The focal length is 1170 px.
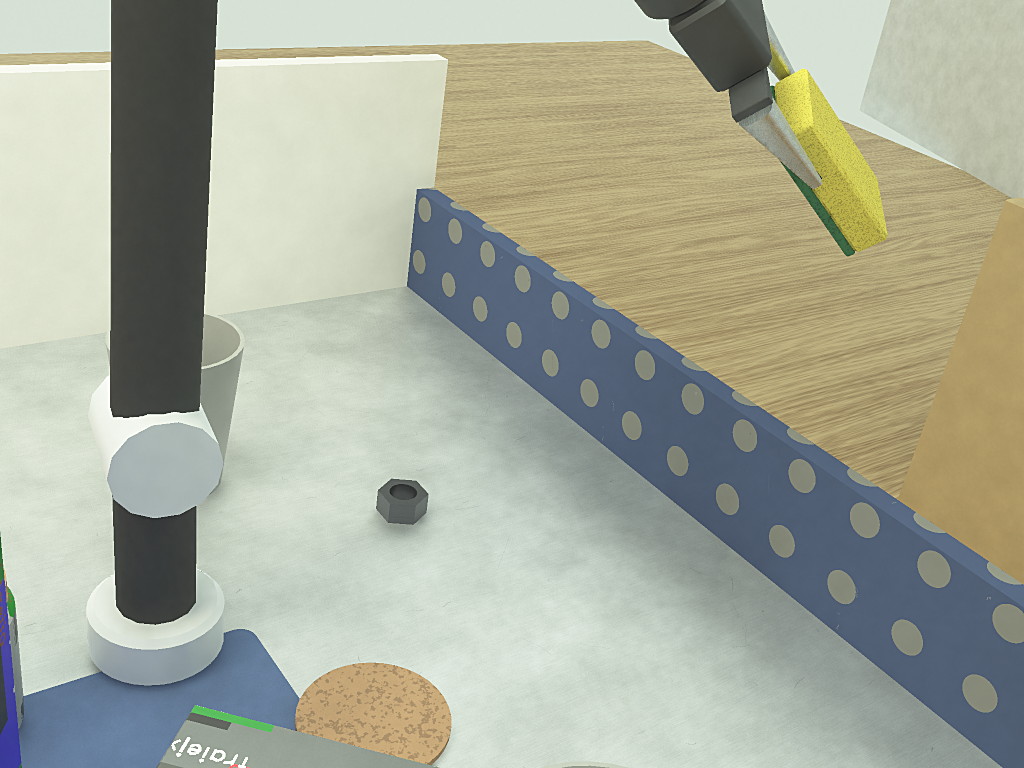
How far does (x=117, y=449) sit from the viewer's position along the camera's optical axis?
0.589 m

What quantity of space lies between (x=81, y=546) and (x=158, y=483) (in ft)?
0.651

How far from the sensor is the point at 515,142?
14.695 feet

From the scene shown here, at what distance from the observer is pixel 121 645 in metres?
0.653

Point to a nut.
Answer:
(402, 501)

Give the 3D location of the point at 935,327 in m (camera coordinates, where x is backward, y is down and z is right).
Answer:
(-3.462, -0.168, 1.257)

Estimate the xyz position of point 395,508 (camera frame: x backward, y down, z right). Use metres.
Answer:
(-0.834, 0.089, -0.083)

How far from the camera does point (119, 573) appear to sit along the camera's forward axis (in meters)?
0.657

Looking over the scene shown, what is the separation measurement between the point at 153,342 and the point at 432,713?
0.880 ft

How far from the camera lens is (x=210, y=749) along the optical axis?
0.422m

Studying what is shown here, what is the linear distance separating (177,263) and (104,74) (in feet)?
1.417

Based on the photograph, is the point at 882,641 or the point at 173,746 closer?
the point at 173,746

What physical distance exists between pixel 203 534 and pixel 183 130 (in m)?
0.350

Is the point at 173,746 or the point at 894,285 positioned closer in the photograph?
the point at 173,746

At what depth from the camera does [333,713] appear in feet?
2.189

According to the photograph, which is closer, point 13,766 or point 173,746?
point 173,746

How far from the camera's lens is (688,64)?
6057mm

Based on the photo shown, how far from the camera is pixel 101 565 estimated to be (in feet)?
2.484
